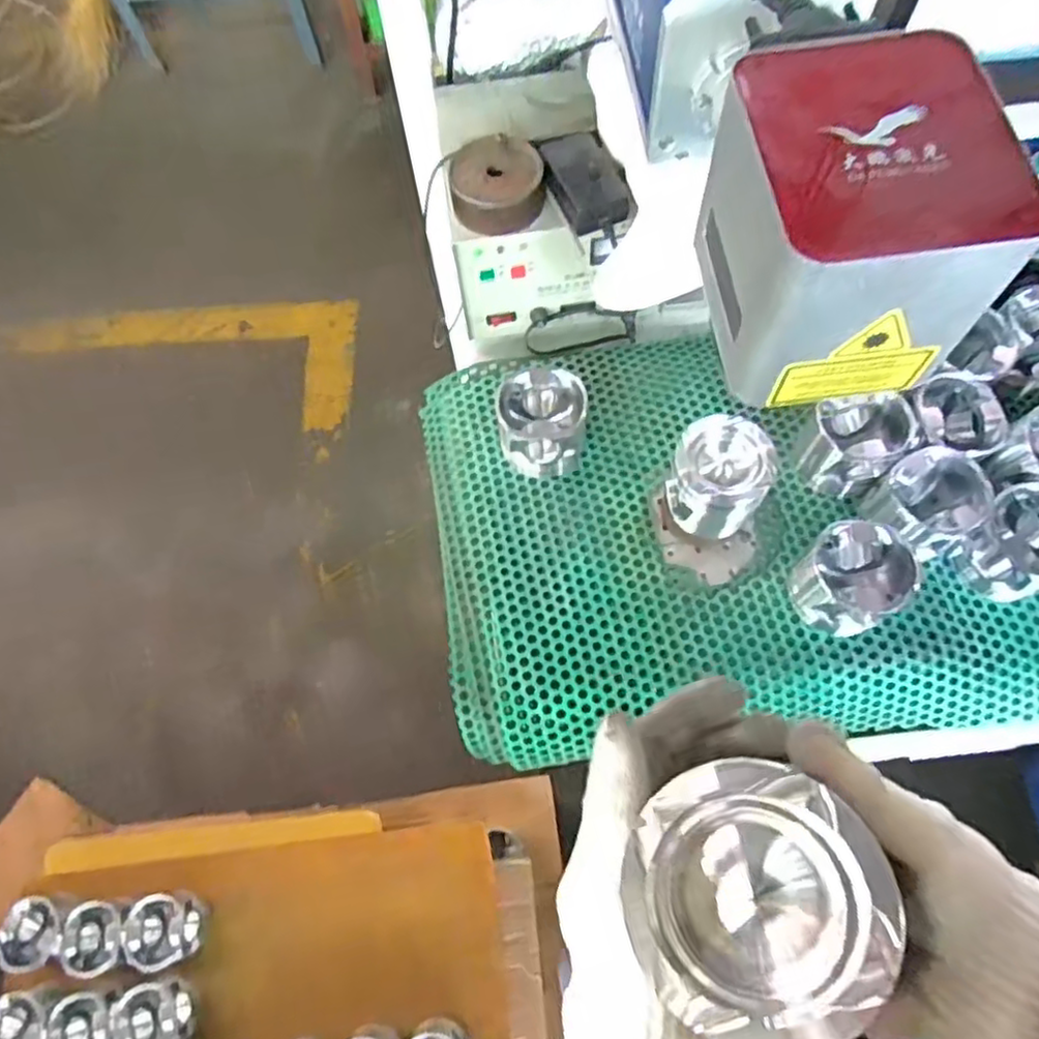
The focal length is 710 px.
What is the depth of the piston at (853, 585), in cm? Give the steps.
Edge pixels: (788, 579), (921, 578)
Real size ≈ 10.8 cm
Size in pixels = sqrt((921 - 788)^2 + (579 - 578)^2) = 133 px
Distance = focal length * real size / size in pixels = 710 * 10.8 / 133 = 57.7 cm
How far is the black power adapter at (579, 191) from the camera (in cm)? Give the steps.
Edge pixels: (554, 137), (607, 232)
Real size ≈ 9.4 cm
Size in pixels = sqrt((607 - 554)^2 + (232 - 137)^2) = 109 px
Distance = focal length * real size / size in pixels = 710 * 9.4 / 109 = 61.2 cm
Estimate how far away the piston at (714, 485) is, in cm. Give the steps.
Edge pixels: (719, 414), (719, 540)
Real size ≈ 10.6 cm
Size in pixels = 540 - 414 = 126 px
Distance = focal length * real size / size in pixels = 710 * 10.6 / 126 = 59.7 cm
